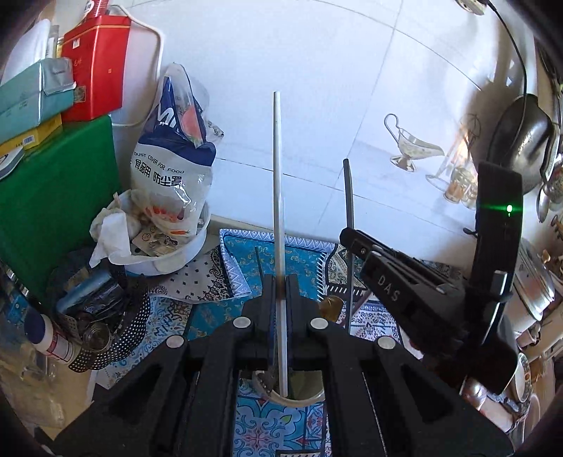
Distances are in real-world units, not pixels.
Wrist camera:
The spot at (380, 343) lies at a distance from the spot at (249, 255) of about 37.6 cm.
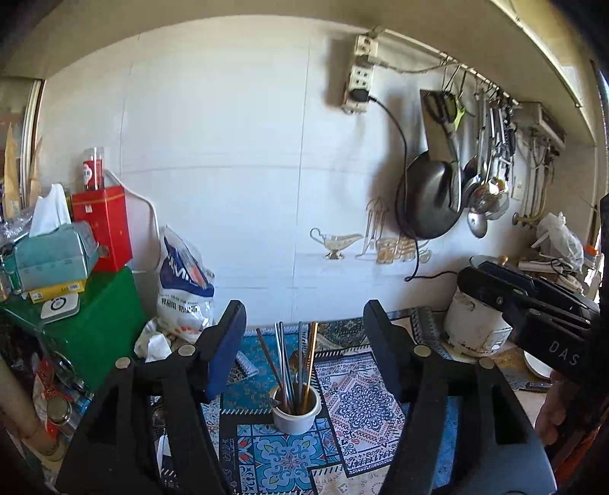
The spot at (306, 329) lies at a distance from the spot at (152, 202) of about 50.9 cm.
